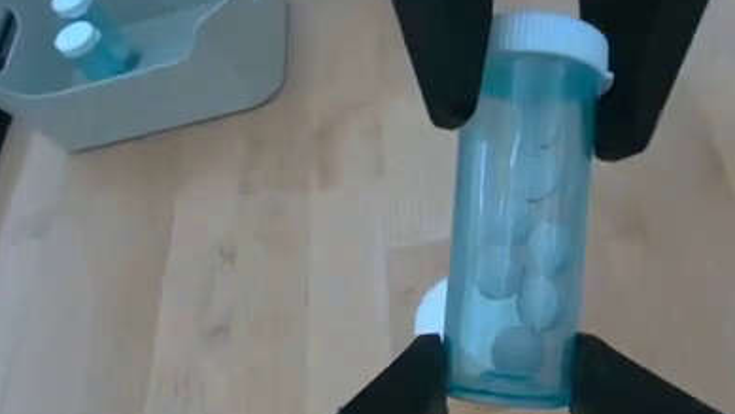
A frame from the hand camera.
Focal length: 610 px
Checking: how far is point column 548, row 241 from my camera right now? Around 9.3 cm.
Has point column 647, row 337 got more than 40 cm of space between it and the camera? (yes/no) No.
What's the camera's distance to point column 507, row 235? Looks like 9.4 cm.
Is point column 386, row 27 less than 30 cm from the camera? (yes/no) No.
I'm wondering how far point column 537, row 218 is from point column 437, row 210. ~25.5 cm
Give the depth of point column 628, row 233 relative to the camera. Its depth is about 30.2 cm.
